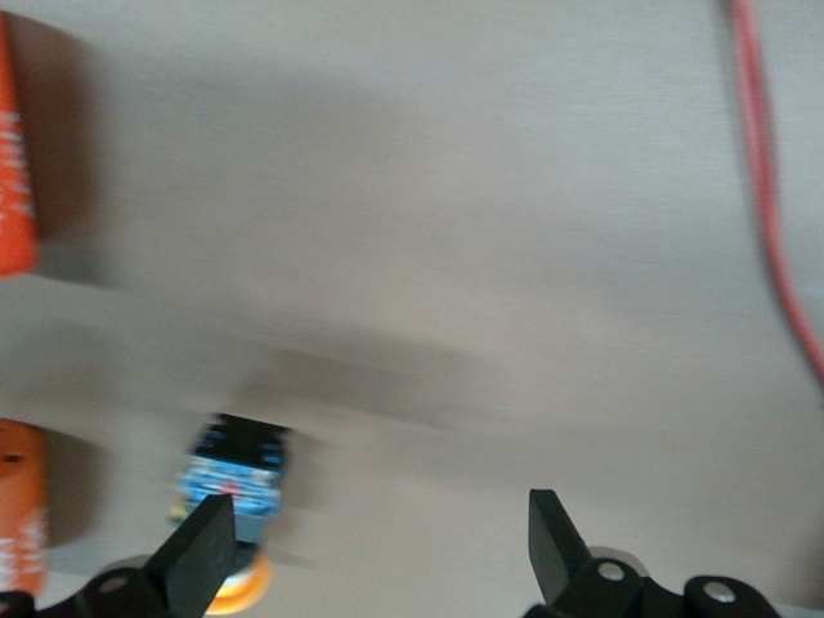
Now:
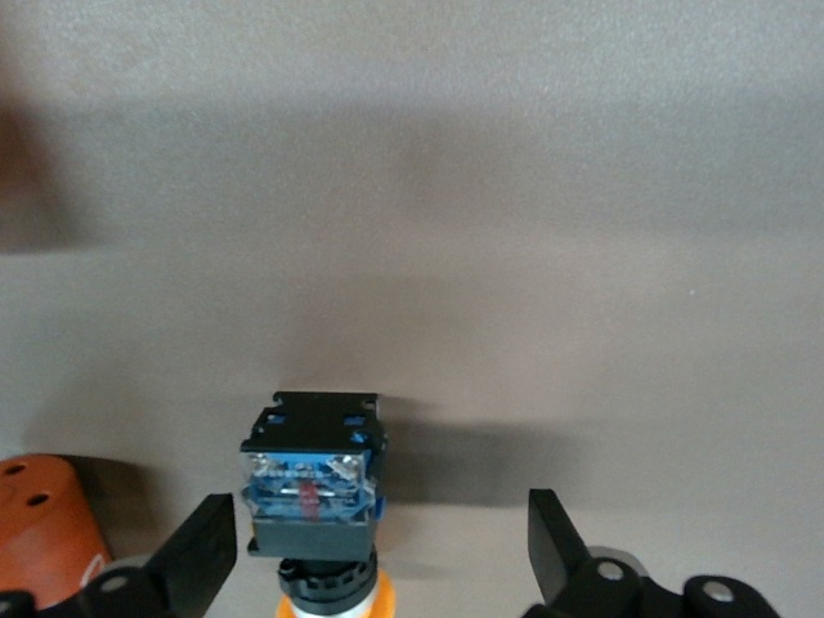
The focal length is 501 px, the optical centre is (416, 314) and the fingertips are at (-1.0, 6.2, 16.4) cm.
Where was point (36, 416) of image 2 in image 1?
[24, 393]
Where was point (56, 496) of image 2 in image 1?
[26, 457]
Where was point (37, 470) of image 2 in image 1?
[15, 434]
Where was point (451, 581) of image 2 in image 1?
[314, 571]
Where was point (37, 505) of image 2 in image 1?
[11, 462]
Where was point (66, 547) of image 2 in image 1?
[22, 498]
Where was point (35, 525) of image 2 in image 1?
[6, 479]
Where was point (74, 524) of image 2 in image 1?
[34, 481]
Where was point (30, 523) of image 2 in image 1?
[3, 476]
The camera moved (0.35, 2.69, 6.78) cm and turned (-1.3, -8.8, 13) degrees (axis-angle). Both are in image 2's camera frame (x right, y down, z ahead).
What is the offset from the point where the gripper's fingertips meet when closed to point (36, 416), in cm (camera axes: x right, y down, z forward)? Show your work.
In image 1: (24, 393)
Lens distortion: small
Without the rotation = (24, 393) rotated by (1.3, 8.8, -13) degrees = (159, 444)
Parallax in x = 159 - 36 = 123 px
Pixels from centre = 159 - 416 = -257 px
Depth = (focal length · move right - pixels from centre · move ahead) / parallax = (501 · 0.35 - (-257) · 6.78) / 123 = (175.35 - (-1742.46)) / 123 = 1917.81 / 123 = 15.6 cm
Right of the camera ≈ -12.0 cm
Down from the camera ≈ 3.2 cm
Offset = (right, down, depth) - fingertips = (-12.0, 3.2, 15.6) - (-1.0, 6.2, 16.4) = (-11.0, -3.0, -0.8) cm
Between the fingers? no
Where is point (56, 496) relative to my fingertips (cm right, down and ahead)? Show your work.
In image 1: (26, 457)
Lens distortion: small
Without the rotation = (26, 457) rotated by (1.3, 8.8, -13) degrees = (174, 500)
Parallax in x = 174 - 56 = 118 px
Pixels from centre = 174 - 416 = -242 px
Depth = (focal length · move right - pixels from centre · move ahead) / parallax = (501 · 0.35 - (-242) · 6.78) / 118 = (175.35 - (-1640.76)) / 118 = 1816.11 / 118 = 15.4 cm
Right of the camera ≈ -11.2 cm
Down from the camera ≈ 5.7 cm
Offset = (right, down, depth) - fingertips = (-11.2, 5.7, 15.4) - (-1.0, 6.2, 16.4) = (-10.2, -0.5, -1.0) cm
Between the fingers? no
